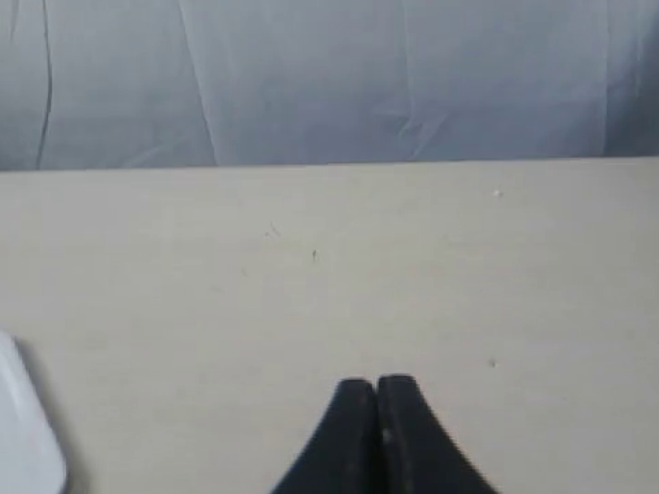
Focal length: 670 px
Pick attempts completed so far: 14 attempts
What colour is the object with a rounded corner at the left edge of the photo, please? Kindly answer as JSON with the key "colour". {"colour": "white"}
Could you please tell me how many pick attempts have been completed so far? So far, 14 pick attempts have been completed.
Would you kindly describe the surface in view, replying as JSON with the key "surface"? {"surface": "a flat, light tabletop with a few small dark marks"}
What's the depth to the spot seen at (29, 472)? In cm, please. 36.8
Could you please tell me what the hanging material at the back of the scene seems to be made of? It seems to be made of fabric.
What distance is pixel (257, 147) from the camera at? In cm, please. 84.8
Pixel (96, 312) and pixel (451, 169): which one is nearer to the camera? pixel (96, 312)
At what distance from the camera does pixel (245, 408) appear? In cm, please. 39.9
